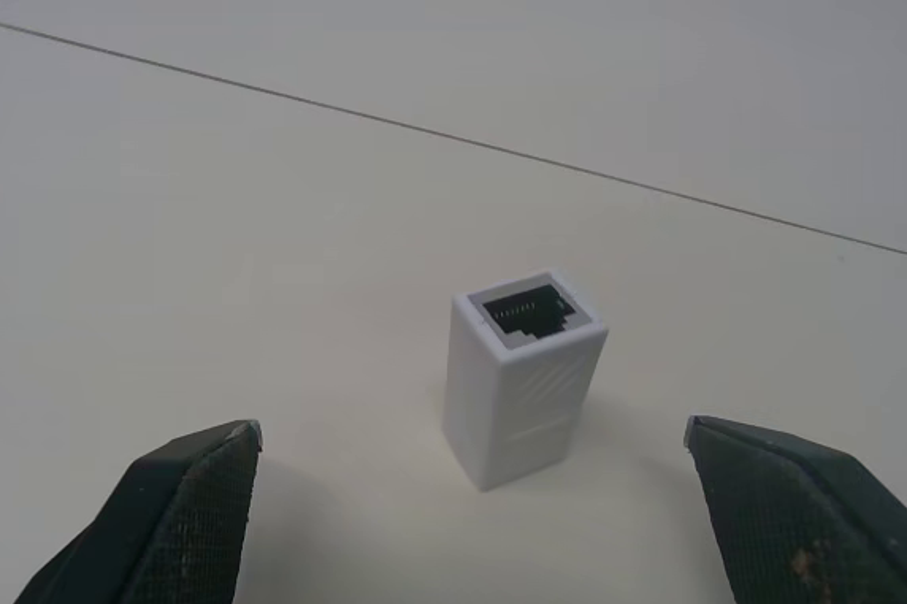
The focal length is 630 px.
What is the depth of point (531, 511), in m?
0.119
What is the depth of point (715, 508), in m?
0.091
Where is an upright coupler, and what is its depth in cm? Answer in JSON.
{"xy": [520, 379], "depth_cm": 9.9}
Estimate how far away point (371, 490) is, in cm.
12.1
